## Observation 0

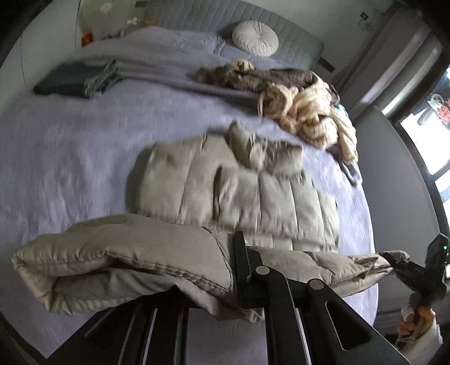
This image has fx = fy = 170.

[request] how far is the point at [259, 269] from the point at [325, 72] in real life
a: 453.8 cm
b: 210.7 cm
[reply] b
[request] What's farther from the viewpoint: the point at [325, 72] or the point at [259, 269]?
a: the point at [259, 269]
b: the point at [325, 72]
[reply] b
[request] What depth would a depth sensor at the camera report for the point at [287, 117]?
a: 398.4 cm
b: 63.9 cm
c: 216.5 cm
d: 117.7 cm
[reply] b
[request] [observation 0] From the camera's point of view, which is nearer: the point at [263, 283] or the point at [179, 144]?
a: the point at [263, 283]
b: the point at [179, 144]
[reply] a
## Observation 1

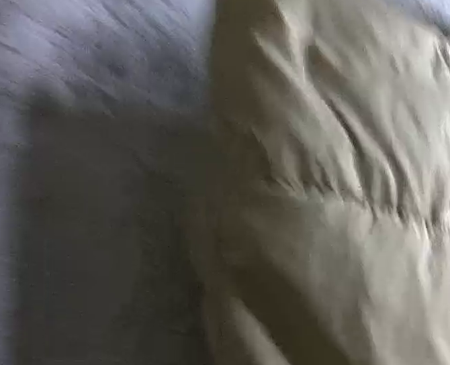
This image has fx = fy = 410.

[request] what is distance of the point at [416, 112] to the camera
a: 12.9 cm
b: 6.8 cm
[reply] a
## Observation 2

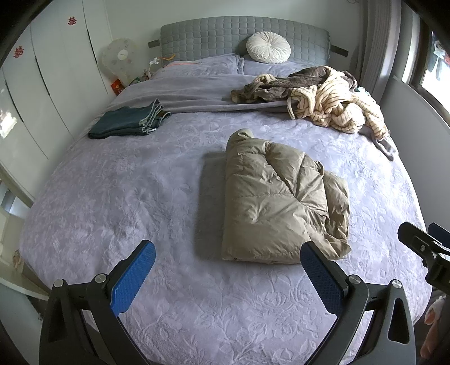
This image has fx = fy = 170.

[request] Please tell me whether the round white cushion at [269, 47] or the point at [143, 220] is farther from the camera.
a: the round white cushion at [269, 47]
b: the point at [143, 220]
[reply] a
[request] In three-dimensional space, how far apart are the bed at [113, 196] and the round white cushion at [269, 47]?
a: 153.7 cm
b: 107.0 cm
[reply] a
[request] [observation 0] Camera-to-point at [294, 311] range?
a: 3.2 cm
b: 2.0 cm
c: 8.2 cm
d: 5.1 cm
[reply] d
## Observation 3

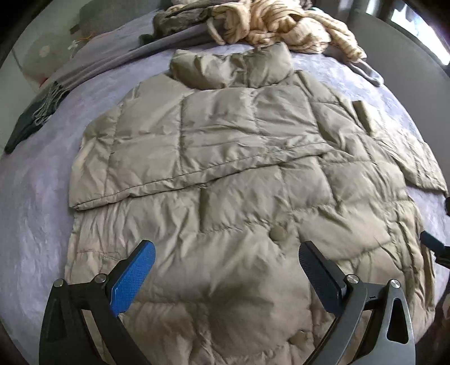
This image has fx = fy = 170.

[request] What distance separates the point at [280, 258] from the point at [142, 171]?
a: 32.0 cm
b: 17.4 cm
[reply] b
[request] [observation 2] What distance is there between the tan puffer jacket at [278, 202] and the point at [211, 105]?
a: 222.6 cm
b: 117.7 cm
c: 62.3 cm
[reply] c
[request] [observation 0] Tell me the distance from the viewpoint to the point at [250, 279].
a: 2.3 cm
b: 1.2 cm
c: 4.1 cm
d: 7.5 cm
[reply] d
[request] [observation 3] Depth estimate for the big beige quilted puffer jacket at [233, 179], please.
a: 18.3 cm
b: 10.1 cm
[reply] a
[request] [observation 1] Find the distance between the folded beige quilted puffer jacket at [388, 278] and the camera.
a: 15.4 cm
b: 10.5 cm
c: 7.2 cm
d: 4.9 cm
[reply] b
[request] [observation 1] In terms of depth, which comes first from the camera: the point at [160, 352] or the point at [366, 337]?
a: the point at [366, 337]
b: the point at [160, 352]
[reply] a
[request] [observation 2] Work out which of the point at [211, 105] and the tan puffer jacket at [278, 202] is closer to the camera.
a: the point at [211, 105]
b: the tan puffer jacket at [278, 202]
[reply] b
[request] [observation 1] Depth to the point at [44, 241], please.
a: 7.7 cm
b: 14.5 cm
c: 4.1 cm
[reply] b
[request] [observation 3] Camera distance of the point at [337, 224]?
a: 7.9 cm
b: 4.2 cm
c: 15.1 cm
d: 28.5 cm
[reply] c
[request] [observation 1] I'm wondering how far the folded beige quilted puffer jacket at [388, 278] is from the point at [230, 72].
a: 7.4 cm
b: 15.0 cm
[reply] a
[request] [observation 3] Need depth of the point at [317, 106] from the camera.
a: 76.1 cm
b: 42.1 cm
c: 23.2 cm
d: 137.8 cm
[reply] c
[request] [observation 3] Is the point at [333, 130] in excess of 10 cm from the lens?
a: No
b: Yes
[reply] b
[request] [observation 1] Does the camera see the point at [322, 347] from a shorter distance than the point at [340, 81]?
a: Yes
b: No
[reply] a
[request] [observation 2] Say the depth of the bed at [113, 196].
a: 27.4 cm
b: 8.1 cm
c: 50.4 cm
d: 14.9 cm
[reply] c
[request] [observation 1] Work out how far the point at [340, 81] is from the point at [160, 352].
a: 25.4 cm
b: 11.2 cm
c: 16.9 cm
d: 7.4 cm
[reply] b
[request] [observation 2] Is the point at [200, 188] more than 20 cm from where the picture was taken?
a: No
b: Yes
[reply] b
